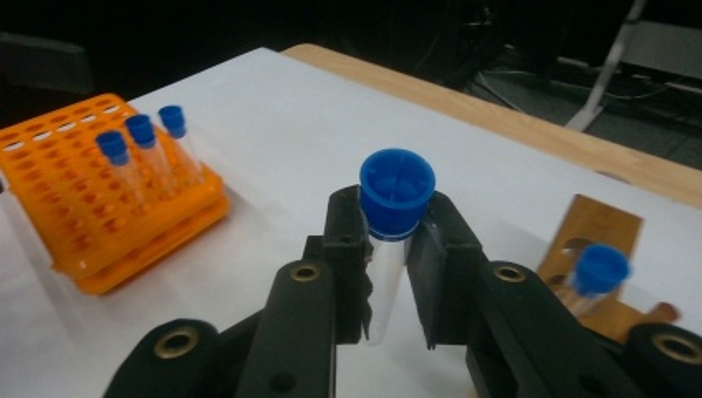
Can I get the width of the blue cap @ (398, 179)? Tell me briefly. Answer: About 1.3 cm across.
